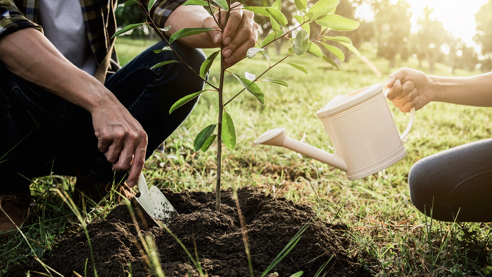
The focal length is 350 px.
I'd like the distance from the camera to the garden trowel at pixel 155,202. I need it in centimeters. ~67.0 centimeters
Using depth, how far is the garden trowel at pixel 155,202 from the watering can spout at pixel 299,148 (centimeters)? ~29.6 centimeters
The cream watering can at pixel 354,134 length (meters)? ~0.301 meters
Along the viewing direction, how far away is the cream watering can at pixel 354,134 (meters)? ~0.662 meters
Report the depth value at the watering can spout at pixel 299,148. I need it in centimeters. ~67.0 centimeters
